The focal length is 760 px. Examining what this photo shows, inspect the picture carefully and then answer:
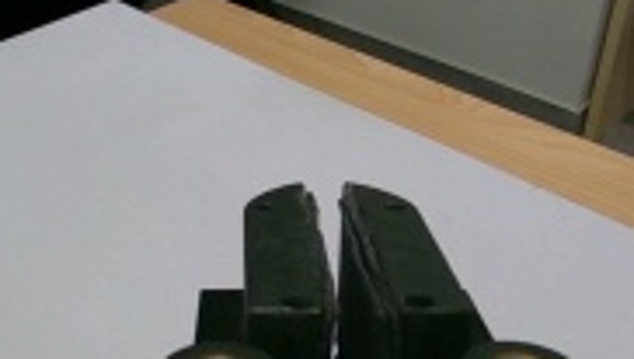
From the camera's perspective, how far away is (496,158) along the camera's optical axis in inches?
19.24

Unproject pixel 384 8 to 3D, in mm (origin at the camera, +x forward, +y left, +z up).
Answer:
(1744, -150, 386)

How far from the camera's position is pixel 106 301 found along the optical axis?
353 mm

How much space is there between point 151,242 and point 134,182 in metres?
0.06

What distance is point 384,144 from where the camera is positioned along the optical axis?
470 mm

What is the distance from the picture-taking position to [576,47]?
151.8cm

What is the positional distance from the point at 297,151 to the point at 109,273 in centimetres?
14.4

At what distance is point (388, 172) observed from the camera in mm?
444

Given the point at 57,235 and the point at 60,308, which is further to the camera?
the point at 57,235

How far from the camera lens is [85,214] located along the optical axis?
1.339ft

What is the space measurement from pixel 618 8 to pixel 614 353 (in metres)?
1.25

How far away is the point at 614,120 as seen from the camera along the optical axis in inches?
64.65

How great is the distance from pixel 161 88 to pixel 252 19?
16.9 cm

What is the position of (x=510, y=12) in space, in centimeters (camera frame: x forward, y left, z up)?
(156.8, -38.6, 33.6)

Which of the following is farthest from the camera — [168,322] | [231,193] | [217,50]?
[217,50]

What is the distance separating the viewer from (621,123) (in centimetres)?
166.6

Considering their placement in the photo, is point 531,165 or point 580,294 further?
point 531,165

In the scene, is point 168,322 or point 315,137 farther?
point 315,137

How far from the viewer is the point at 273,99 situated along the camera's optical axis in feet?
1.69

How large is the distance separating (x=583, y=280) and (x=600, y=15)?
3.989ft

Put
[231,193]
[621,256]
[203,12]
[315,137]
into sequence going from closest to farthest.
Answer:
[621,256], [231,193], [315,137], [203,12]

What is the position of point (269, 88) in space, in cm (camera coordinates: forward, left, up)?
(52.7, 3.3, 6.3)

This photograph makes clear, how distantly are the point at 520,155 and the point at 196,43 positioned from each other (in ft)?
0.84
